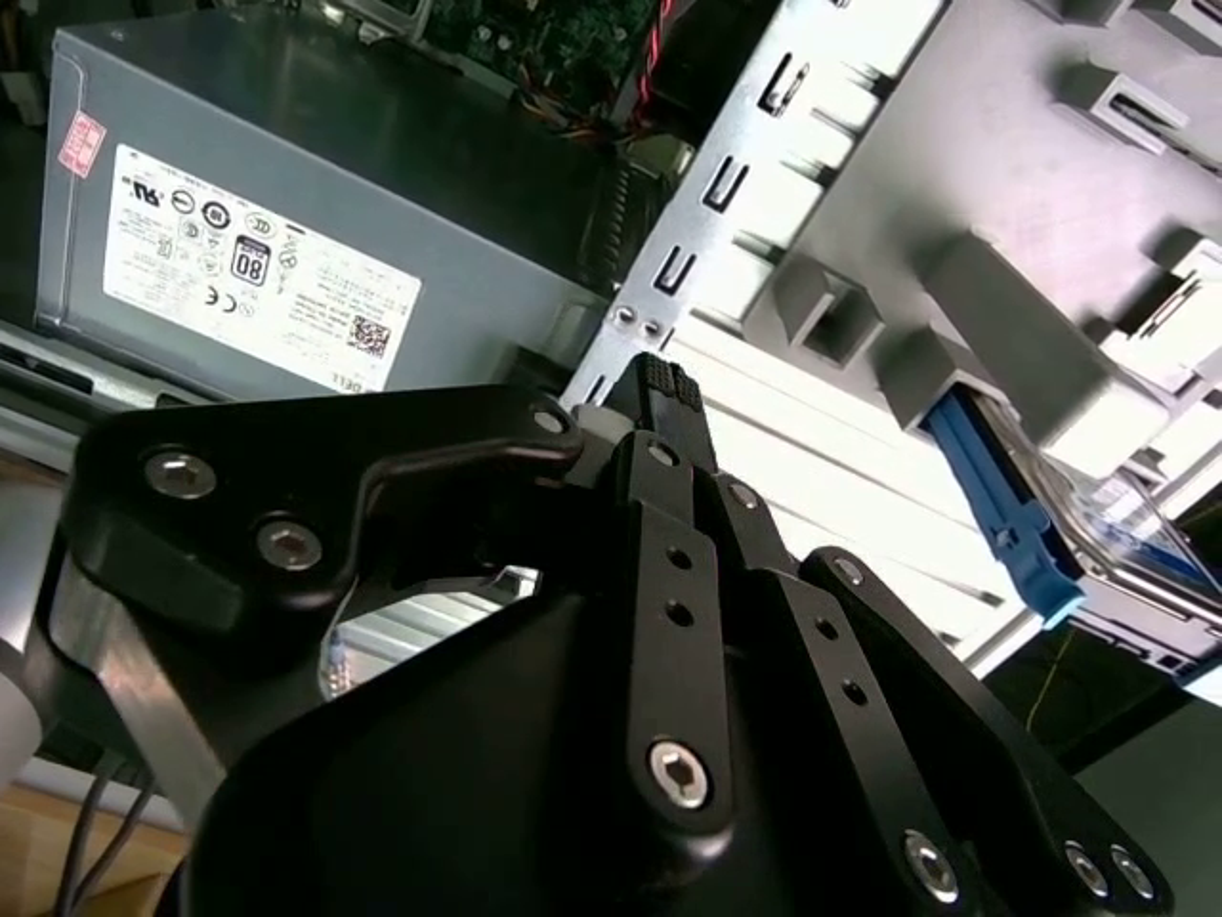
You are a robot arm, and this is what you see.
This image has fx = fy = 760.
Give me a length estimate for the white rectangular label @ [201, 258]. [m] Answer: 0.078 m
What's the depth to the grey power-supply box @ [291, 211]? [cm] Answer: 18.6 cm
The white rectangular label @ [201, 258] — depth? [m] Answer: 0.194 m
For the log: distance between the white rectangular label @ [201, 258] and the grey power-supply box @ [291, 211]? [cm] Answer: 3.0 cm
